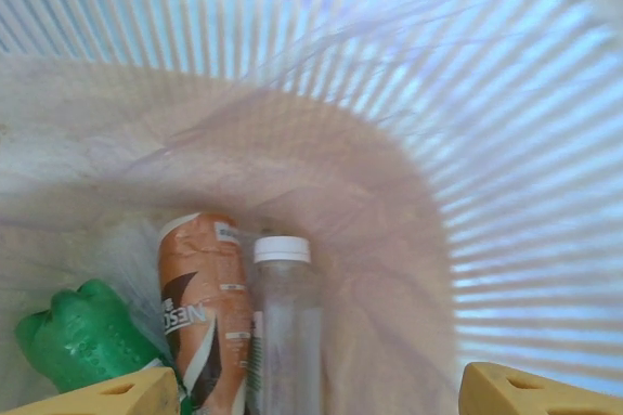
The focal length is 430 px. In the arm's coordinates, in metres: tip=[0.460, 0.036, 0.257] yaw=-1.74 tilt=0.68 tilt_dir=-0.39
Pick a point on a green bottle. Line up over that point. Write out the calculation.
Green bottle: at (85, 341)
Where the gripper would land: (268, 344)
Offset right in the picture ~ -0.111 m
Offset up in the picture ~ 0.004 m
Picture right, in the arm's axes = (cos(yaw), sin(yaw)) = (cos(-1.74), sin(-1.74)) = (-0.168, -0.986)
Picture up, in the arm's axes = (-sin(yaw), cos(yaw)) = (0.986, -0.168)
Move = offset right * picture right + offset up * picture up = -0.111 * (-0.168, -0.986) + 0.004 * (0.986, -0.168) = (0.023, 0.109) m
Target = tip + move = (0.460, 0.036) + (0.023, 0.109) = (0.483, 0.145) m
Distance to move = sqrt(0.023**2 + 0.109**2) = 0.111 m
Lined up before the move (within 0.02 m)? 0.111 >= 0.02, so no
